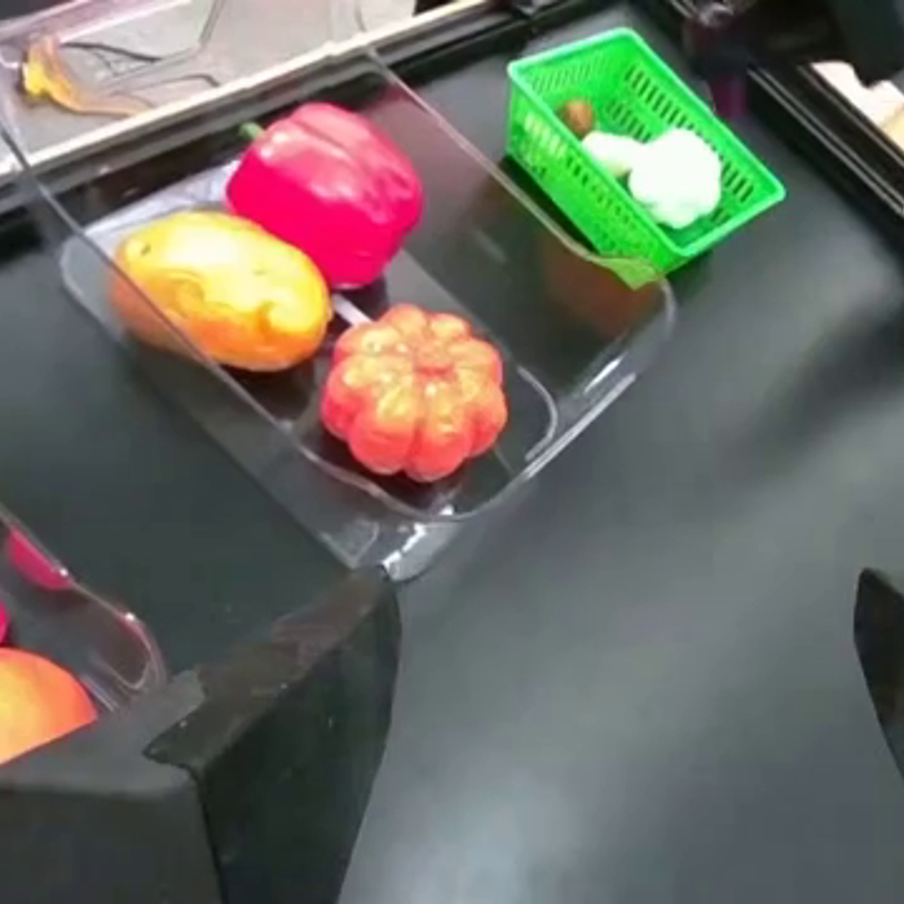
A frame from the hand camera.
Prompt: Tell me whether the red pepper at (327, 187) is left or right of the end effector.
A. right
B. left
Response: B

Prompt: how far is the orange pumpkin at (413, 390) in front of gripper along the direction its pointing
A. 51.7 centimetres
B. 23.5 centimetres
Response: B

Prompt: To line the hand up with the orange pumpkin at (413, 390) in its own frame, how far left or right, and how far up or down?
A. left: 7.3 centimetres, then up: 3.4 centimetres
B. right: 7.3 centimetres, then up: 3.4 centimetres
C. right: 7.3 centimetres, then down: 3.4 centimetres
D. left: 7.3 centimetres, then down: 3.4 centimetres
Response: D

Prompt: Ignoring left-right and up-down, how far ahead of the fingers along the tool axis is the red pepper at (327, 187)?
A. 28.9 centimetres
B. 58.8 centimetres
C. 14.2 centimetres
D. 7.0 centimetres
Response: A

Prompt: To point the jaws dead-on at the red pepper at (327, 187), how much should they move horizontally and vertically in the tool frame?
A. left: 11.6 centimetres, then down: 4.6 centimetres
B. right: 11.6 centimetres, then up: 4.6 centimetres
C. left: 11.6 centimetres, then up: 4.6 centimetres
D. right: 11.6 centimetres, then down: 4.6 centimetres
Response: C

